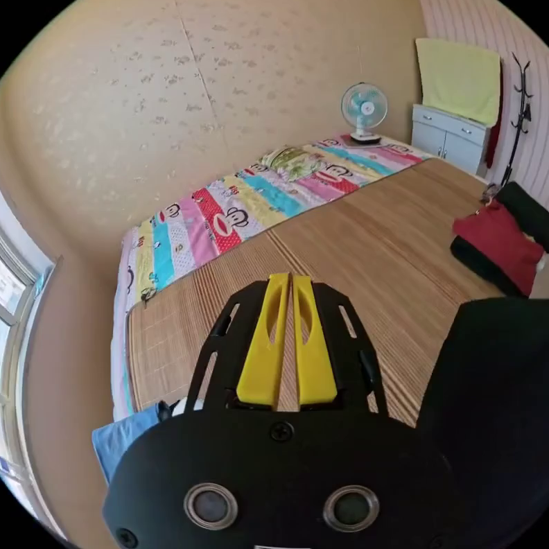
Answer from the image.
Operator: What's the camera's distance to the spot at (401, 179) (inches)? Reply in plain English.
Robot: The camera is separated from the spot at (401, 179) by 28.5 inches.
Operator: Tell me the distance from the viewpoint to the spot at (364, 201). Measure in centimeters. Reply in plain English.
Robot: The spot at (364, 201) sits 67.7 centimeters from the camera.
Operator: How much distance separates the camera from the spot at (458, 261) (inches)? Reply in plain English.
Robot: Measured from the camera, the spot at (458, 261) is 16.6 inches away.
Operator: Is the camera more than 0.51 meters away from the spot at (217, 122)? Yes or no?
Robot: yes
